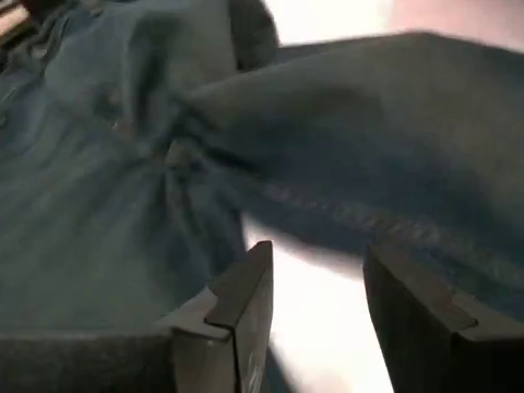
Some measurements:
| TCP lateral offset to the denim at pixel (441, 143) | 10.9 cm right |
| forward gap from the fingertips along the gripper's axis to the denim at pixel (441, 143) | 17.1 cm |
